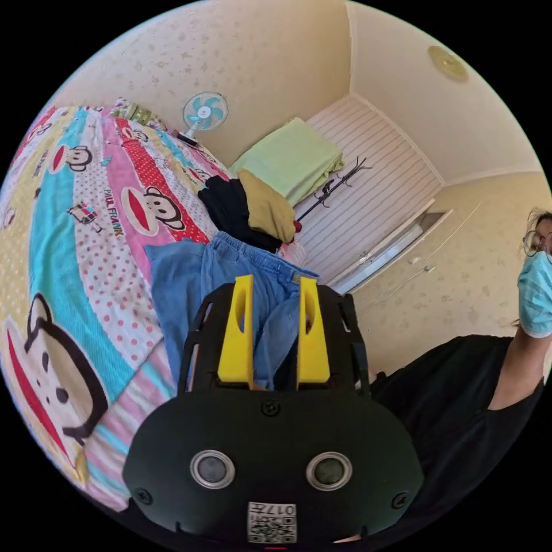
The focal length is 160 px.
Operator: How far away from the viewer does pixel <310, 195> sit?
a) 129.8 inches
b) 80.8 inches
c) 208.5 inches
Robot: b
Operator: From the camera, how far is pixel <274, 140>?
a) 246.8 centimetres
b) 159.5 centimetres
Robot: b
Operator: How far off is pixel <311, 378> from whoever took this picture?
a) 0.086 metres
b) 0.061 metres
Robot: b
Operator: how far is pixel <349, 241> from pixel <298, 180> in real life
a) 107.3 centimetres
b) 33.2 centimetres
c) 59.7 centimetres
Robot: a
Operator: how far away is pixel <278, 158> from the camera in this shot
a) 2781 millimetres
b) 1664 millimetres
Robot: b
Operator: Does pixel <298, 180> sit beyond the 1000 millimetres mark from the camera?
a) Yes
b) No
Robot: a
